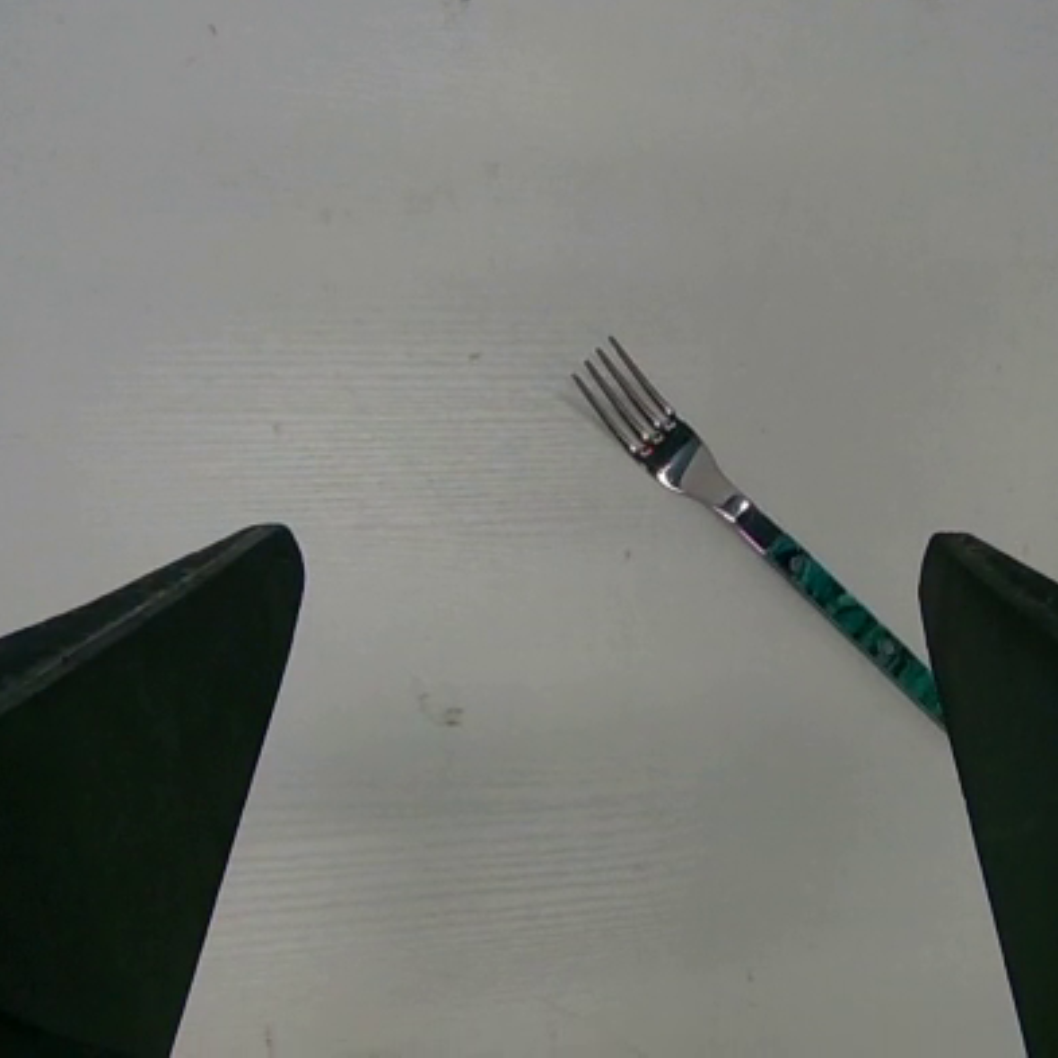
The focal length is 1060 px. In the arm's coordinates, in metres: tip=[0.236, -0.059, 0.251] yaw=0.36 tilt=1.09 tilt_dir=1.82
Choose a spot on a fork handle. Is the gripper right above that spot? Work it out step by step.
Fork handle: pixel (806, 574)
Where the gripper would land: (495, 601)
Offset right in the picture ≈ 0.114 m
Offset up in the picture ≈ 0.011 m
Picture right, in the arm's axes = (cos(yaw), sin(yaw)) = (cos(0.36), sin(0.36)) = (0.936, 0.352)
Picture up, in the arm's axes = (-sin(yaw), cos(yaw)) = (-0.352, 0.936)
Move = offset right * picture right + offset up * picture up = 0.114 * (0.936, 0.352) + 0.011 * (-0.352, 0.936) = (0.103, 0.050) m
Target = tip + move = (0.236, -0.059) + (0.103, 0.050) = (0.339, -0.009) m
Length of the move = sqrt(0.103^2 + 0.050^2) = 0.114 m
Lined up (within 0.02 m)? 0.114 >= 0.02, so no
